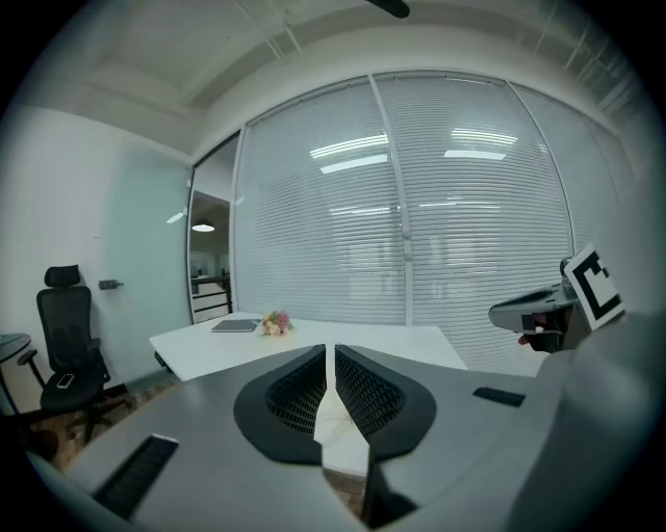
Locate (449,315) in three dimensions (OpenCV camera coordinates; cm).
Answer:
(53.1, 21.7, 59.9)

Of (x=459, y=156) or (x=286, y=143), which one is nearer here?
(x=459, y=156)

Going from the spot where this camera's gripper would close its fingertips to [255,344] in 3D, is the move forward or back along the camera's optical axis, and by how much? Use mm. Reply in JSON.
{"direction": "forward", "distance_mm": 428}

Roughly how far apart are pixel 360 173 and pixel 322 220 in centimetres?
32.5

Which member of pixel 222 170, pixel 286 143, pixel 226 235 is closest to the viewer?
pixel 286 143

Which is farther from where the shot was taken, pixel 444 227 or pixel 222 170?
pixel 222 170

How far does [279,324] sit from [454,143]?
1228 millimetres

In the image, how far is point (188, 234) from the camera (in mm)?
1425

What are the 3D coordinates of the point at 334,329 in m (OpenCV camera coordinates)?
(0.012, 0.283, 0.682)

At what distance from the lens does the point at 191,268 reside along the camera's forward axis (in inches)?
61.62

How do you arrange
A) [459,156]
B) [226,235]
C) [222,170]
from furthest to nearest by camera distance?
1. [226,235]
2. [222,170]
3. [459,156]

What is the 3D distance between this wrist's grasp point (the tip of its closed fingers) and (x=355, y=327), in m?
0.632

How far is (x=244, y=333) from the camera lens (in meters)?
0.634

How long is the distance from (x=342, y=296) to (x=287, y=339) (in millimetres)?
330

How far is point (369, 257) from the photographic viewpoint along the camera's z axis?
2.389 feet

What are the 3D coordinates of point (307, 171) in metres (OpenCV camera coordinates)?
(-0.144, -0.568, 0.839)

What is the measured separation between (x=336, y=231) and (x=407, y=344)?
595mm

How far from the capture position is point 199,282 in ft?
5.224

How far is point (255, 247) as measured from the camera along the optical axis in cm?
96.5

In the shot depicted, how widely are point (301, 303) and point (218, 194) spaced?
1.996 metres

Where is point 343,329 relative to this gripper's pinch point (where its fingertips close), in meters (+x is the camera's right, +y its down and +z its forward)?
(0.047, 0.228, 0.568)

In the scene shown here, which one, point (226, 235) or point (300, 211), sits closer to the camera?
point (300, 211)

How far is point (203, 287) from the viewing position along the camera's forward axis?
164.9 centimetres

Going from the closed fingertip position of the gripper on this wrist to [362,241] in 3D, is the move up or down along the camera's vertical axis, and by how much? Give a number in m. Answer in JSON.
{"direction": "up", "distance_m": 0.179}

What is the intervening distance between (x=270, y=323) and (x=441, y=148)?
117.6 cm

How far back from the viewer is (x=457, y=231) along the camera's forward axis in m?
0.588

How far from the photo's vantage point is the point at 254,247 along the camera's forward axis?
0.969m
